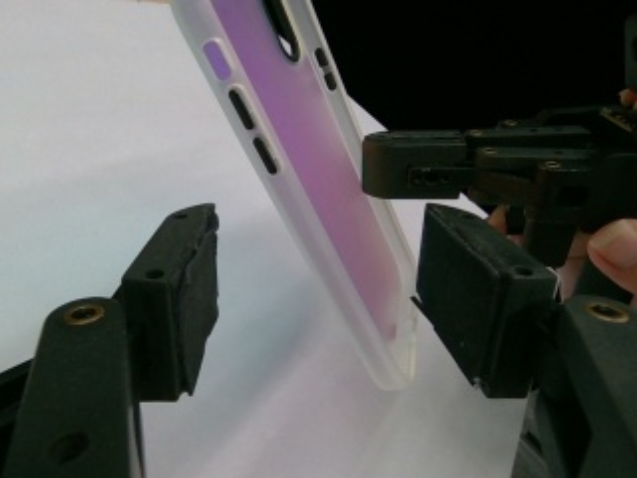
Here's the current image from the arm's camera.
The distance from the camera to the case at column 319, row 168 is 0.155 meters.
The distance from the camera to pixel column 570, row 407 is 0.074 meters.
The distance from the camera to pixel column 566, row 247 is 0.175 meters.
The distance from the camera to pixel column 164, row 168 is 0.287 meters.
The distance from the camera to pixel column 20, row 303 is 0.183 meters.
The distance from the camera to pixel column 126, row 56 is 0.351 meters.
